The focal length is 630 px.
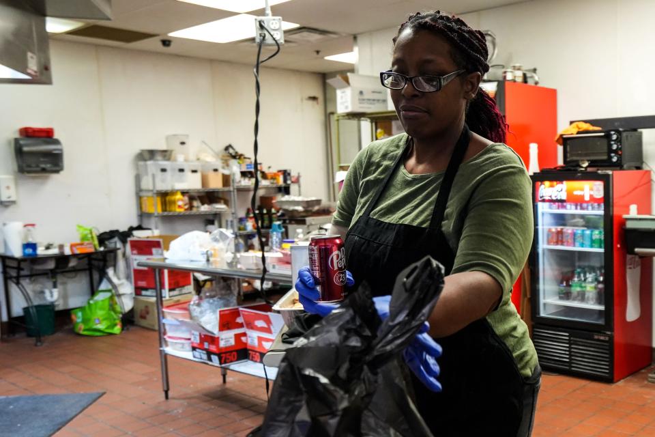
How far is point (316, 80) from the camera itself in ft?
33.2

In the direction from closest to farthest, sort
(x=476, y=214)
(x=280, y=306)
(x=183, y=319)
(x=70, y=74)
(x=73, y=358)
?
(x=476, y=214) < (x=280, y=306) < (x=183, y=319) < (x=73, y=358) < (x=70, y=74)

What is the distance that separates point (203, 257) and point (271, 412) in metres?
3.58

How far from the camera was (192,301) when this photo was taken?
444 cm

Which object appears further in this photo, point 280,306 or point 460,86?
point 280,306

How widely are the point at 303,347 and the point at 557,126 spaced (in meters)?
5.24

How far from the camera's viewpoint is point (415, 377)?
144 cm

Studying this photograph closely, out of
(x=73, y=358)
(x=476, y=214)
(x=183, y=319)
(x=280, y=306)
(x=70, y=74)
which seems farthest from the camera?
(x=70, y=74)

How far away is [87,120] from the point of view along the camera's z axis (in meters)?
7.45

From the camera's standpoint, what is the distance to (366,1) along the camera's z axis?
19.2ft

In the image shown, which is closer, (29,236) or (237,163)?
(29,236)

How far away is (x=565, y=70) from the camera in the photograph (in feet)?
18.4

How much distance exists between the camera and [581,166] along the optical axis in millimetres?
4852

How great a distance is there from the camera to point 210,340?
13.8 feet

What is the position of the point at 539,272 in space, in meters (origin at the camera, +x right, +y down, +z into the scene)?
(1.73, 0.44, 5.12)

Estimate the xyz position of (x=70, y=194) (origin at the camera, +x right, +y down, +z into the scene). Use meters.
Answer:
(-2.97, -0.27, 7.27)

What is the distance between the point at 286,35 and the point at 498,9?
2481 mm

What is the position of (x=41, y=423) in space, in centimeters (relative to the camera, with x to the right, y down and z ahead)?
(-193, 138, 425)

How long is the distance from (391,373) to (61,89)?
7138mm

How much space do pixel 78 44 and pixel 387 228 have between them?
6.92 metres

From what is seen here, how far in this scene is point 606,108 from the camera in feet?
17.6

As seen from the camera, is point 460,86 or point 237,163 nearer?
point 460,86

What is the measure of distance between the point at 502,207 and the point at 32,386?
4.88 meters
